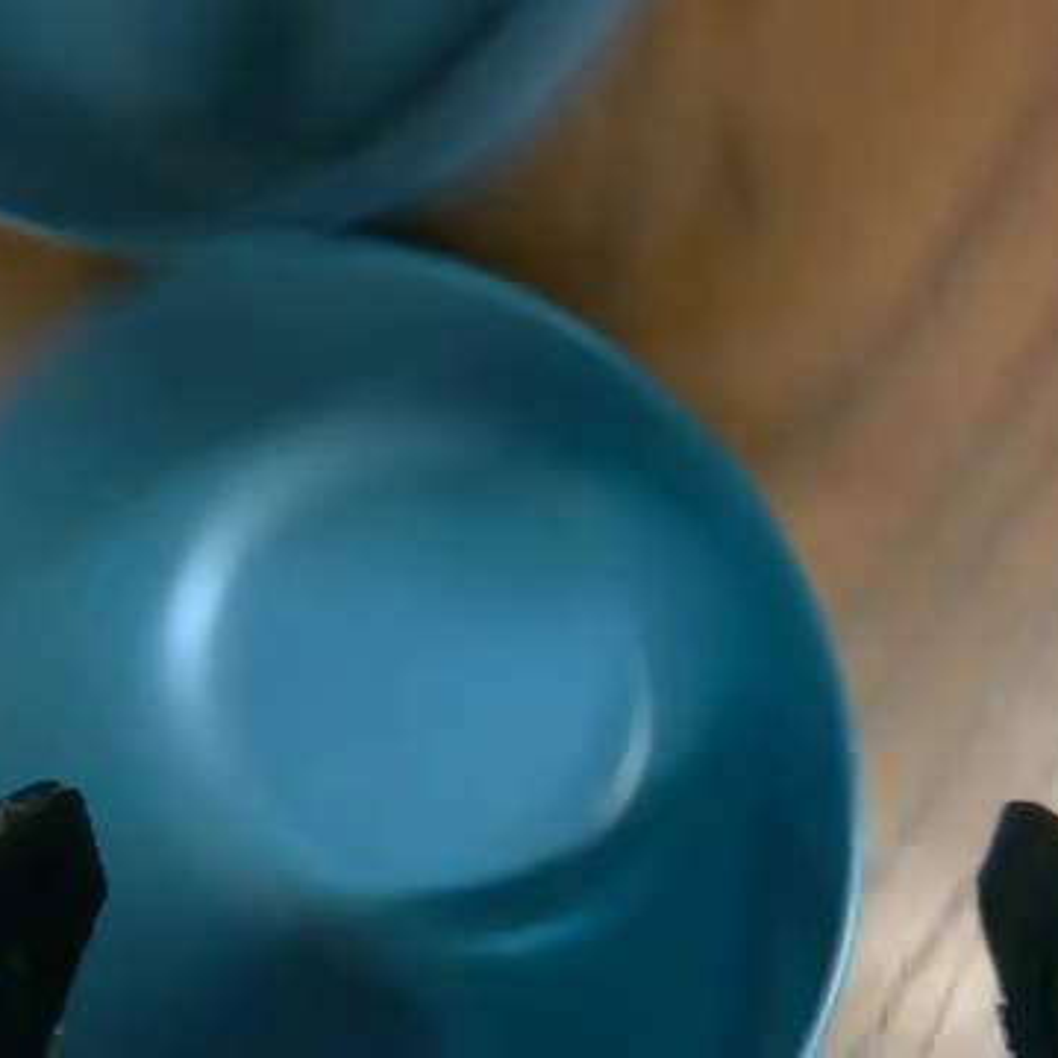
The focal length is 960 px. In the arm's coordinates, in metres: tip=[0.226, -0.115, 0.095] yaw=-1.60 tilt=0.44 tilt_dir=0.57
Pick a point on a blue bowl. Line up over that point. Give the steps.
Blue bowl: pixel (348, 592)
Going straight down, the gripper lands at: (656, 666)
Error right in the picture ≈ -0.067 m
Error up in the picture ≈ 0.012 m
Picture right, in the arm's axes = (cos(yaw), sin(yaw)) = (cos(-1.60), sin(-1.60)) = (-0.029, -1.000)
Picture up, in the arm's axes = (-sin(yaw), cos(yaw)) = (1.000, -0.029)
Move = error right × picture right + error up × picture up = -0.067 × (-0.029, -1.000) + 0.012 × (1.000, -0.029) = (0.014, 0.067) m
Target = tip + move = (0.226, -0.115) + (0.014, 0.067) = (0.240, -0.048) m
Distance to move = √(0.014² + 0.067²) = 0.068 m
Lined up before the move (within 0.02 m)? 0.068 ≥ 0.02, so no
